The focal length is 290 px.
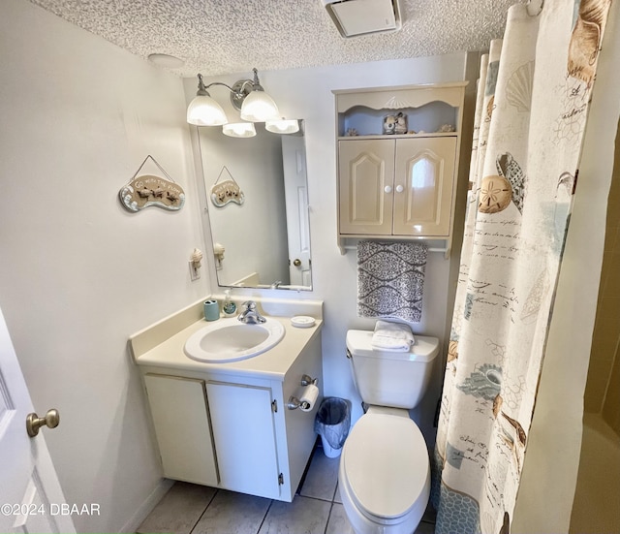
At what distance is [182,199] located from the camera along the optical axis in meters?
1.55

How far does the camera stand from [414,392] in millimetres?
1444

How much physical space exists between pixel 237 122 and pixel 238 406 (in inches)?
55.1

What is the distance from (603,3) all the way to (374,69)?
1.02 meters

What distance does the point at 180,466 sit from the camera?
1441mm

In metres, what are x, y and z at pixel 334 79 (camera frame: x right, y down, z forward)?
(0.12, -0.90, 1.40)

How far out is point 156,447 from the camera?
1451 mm

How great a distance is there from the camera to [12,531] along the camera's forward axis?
0.62 metres

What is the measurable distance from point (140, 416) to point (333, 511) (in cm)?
105

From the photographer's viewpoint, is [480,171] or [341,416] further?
[341,416]

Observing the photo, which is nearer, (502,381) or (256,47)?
(502,381)

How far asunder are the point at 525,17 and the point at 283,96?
102 cm

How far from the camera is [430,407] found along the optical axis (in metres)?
1.68

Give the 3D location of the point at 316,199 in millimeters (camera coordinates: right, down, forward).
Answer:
(34, -363, 1552)

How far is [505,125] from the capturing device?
0.80 m

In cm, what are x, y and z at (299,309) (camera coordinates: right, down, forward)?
(-6, 25, 170)

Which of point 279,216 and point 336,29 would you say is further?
point 279,216

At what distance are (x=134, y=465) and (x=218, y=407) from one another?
0.49 meters

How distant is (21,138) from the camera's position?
90 centimetres

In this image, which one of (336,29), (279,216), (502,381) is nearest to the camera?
(502,381)

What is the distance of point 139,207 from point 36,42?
59 centimetres

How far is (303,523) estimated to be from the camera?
1.39 m

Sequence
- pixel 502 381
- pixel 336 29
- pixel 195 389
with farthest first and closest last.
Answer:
pixel 195 389, pixel 336 29, pixel 502 381
